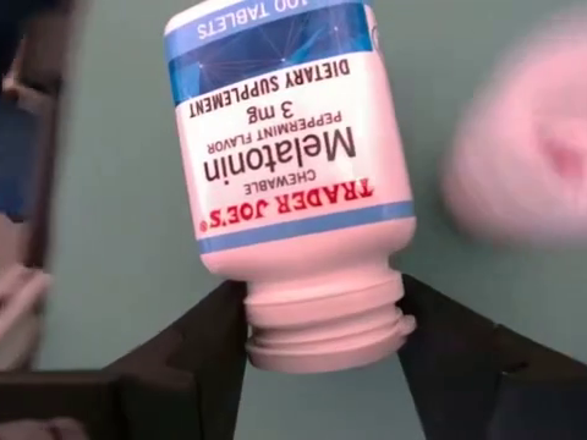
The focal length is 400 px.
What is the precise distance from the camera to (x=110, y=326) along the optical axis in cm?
14.9

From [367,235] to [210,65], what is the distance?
48 millimetres

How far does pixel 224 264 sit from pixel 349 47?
52 mm

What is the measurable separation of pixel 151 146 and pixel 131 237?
0.117ft

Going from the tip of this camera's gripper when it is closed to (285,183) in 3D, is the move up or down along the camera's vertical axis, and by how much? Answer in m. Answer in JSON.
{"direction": "up", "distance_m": 0.026}

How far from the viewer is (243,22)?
0.081 metres

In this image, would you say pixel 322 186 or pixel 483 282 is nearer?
pixel 322 186

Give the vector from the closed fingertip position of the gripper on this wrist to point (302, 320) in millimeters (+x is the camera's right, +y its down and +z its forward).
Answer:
(-5, 2, -28)

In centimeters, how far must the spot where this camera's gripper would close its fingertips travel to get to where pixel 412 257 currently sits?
3.3

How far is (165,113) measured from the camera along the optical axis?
0.482ft

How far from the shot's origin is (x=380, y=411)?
0.405ft

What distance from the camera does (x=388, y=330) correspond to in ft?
0.278

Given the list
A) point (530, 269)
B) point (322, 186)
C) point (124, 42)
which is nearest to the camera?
point (322, 186)

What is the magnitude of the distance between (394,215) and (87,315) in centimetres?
13.0

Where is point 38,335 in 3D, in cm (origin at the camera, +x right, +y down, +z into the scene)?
(-10.5, 4.8, 15.9)

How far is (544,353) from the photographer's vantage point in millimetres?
64

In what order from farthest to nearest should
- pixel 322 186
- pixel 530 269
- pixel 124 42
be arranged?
pixel 124 42, pixel 530 269, pixel 322 186

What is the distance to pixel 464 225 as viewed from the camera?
0.119 meters

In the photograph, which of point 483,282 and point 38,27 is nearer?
point 483,282

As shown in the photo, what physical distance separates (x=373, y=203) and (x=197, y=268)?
0.082 metres

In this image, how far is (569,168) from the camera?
97 millimetres

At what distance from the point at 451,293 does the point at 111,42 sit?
0.509ft

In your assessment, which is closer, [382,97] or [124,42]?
[382,97]

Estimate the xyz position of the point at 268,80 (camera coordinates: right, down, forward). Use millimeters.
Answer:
(-5, -29, 81)

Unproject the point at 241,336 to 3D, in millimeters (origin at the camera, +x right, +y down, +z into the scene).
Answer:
(-12, 26, 88)

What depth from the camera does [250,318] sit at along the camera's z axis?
0.285 ft

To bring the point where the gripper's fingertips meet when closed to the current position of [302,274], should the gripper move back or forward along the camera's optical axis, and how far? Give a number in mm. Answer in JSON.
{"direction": "back", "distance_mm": 26}
